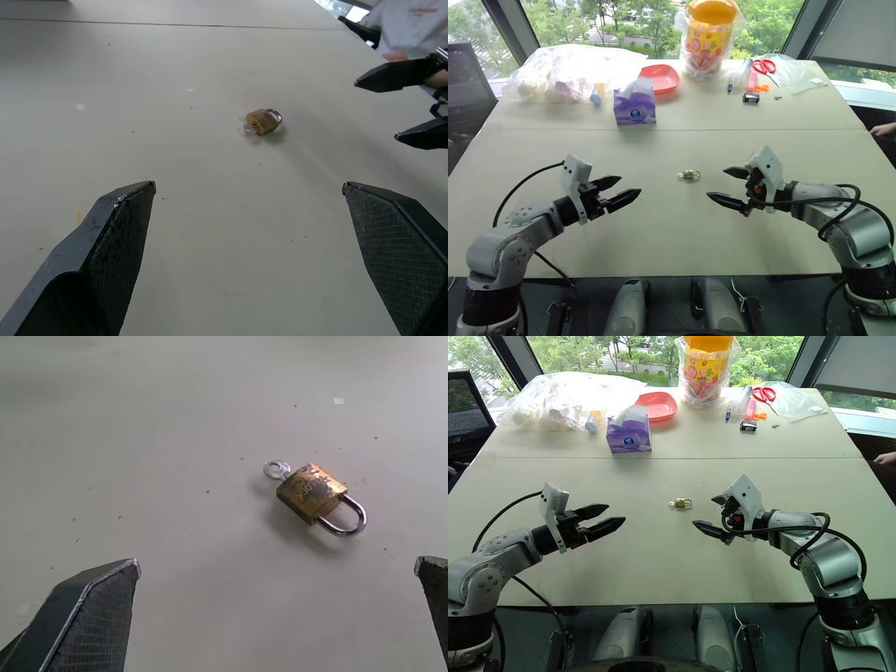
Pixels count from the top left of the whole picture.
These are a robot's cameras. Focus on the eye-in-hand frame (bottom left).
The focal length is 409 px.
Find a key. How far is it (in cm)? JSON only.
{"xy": [275, 467], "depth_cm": 20.8}
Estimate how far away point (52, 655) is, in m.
0.060
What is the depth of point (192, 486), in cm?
20.4
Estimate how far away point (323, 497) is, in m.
0.187
